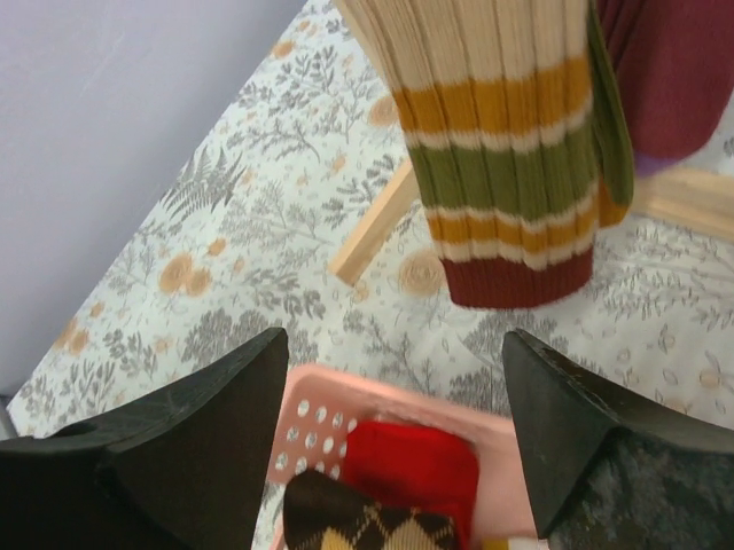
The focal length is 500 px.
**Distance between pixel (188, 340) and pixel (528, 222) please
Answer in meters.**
0.361 m

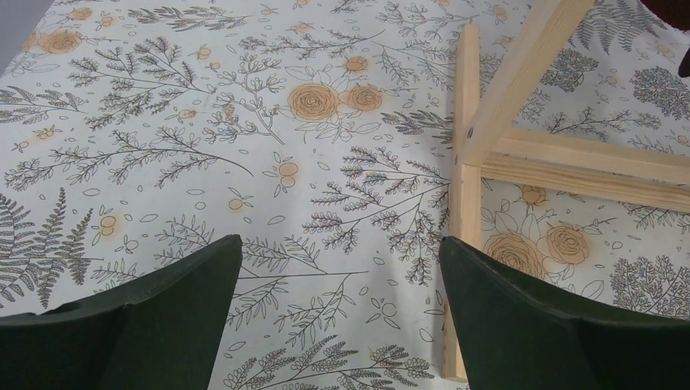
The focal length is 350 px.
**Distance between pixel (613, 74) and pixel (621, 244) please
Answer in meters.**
0.173 m

